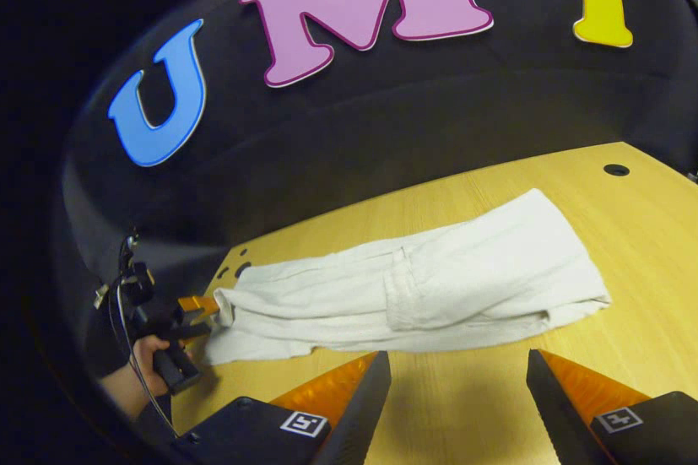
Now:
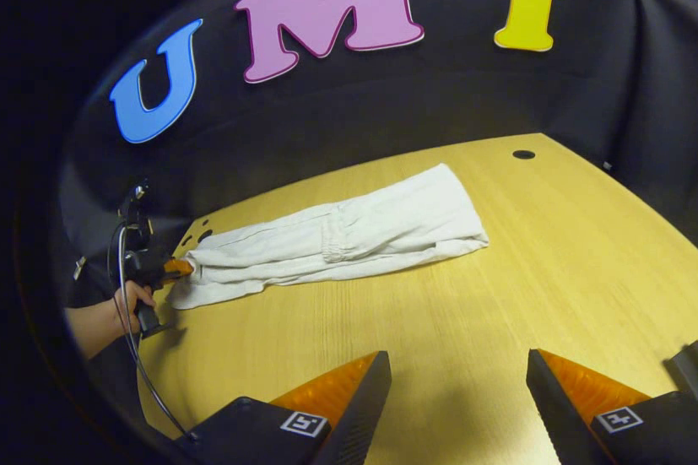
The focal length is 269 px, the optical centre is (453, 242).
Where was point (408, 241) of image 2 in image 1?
[507, 308]
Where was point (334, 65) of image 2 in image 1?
[381, 60]
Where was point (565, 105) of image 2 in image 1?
[647, 110]
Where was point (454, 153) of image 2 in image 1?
[535, 168]
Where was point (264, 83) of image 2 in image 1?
[292, 87]
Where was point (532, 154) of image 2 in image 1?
[626, 170]
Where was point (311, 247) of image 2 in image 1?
[372, 304]
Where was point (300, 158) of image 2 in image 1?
[347, 178]
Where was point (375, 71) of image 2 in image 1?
[434, 67]
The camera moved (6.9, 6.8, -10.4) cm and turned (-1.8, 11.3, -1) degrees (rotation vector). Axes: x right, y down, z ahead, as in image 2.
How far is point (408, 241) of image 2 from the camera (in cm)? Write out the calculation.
Match in image 1: (507, 308)
Lens distortion: too large to triangulate
Depth by eye ~ 38.1 cm
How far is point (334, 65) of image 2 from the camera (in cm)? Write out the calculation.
Match in image 1: (381, 60)
Lens distortion: too large to triangulate
Depth by eye ~ 38.2 cm
